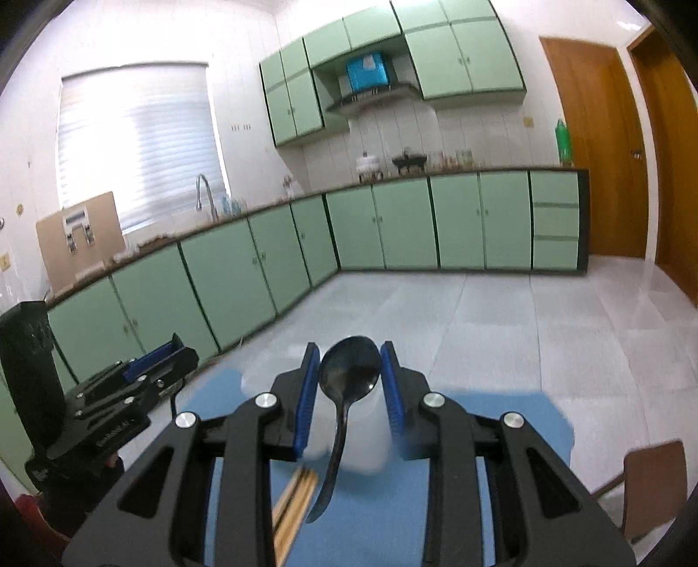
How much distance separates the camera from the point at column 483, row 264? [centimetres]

179.0

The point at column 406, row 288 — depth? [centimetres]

190.5

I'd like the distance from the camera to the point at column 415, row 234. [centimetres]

197.7

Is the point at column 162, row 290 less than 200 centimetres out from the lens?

Yes.

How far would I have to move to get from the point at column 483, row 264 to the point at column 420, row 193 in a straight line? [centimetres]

68.9

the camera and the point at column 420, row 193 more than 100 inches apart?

No.

